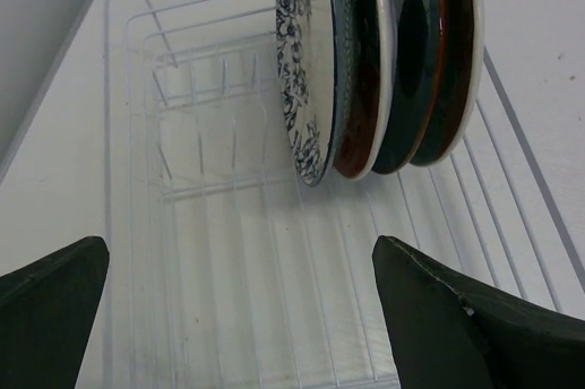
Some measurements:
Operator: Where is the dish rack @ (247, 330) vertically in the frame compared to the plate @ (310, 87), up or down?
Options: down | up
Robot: down
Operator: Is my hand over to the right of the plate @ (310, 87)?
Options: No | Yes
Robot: No
